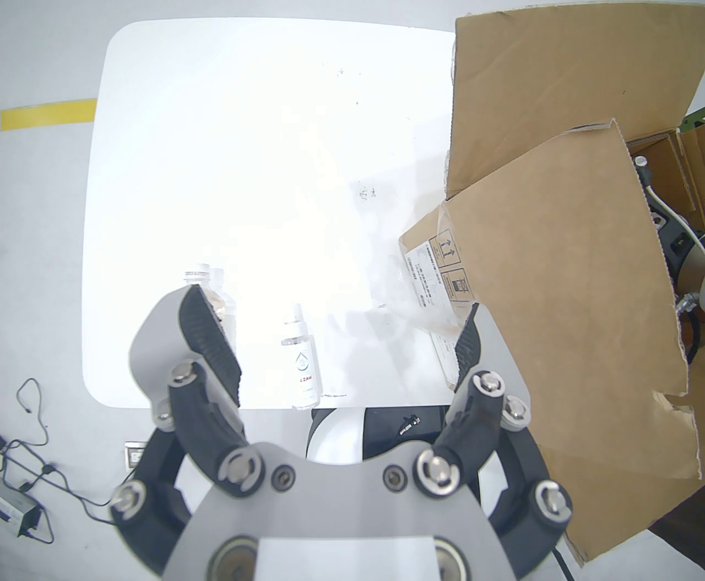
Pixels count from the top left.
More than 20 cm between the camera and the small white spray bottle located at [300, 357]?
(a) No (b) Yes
b
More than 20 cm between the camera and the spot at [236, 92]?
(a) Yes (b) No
a
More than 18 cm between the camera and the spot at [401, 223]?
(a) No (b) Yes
b
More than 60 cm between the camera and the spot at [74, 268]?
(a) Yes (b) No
a
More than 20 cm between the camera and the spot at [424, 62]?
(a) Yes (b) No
a
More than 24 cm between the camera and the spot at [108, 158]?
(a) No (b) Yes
b
